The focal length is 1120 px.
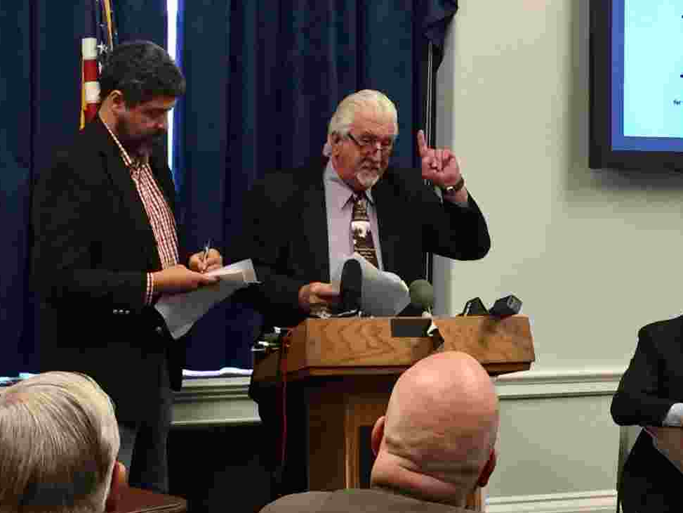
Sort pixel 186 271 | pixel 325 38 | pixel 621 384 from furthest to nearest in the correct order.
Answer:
pixel 325 38 → pixel 621 384 → pixel 186 271

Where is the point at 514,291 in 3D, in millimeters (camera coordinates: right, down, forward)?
(714, 144, 4647)

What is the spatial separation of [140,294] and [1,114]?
44.7 inches

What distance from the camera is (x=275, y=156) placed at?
424 cm

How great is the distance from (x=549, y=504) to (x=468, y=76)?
1.79m

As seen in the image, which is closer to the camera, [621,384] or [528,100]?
[621,384]

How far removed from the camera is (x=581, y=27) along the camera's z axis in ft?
15.5

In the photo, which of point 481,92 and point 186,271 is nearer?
point 186,271

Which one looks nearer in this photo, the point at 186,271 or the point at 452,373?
the point at 452,373

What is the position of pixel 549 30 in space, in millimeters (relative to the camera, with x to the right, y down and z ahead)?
(865, -940, 4680)

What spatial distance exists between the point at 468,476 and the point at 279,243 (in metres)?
1.96

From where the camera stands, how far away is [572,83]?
15.5 feet

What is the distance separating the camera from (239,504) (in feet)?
13.5

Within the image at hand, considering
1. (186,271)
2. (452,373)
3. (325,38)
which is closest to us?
(452,373)

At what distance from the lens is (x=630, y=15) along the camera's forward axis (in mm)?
4667

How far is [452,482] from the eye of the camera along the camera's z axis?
1566 mm

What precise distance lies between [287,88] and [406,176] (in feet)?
2.73

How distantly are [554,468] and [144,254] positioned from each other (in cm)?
228

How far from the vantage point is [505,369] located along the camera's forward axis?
3011mm

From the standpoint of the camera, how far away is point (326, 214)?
137 inches

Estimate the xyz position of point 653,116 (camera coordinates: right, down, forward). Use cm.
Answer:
(132, -59, 474)

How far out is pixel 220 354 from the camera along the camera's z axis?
410 centimetres

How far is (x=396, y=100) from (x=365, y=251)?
1.12 m
